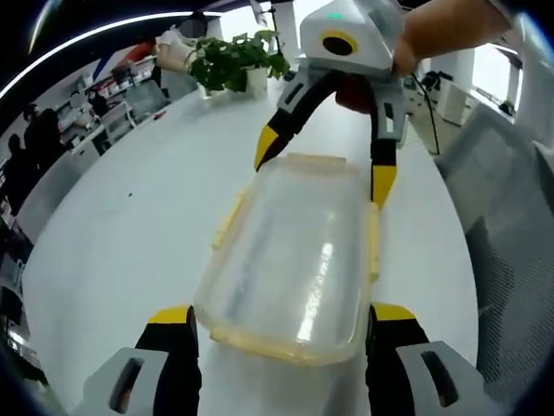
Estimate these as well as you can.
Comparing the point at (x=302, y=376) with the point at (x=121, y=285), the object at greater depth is the point at (x=121, y=285).
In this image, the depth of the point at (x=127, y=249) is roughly 0.23 m.
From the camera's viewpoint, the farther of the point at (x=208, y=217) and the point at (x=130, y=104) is the point at (x=130, y=104).
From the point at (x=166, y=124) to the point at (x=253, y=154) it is 0.53 m.
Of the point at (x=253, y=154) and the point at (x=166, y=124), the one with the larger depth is the point at (x=166, y=124).
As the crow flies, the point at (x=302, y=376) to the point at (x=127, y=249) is 0.29 m.
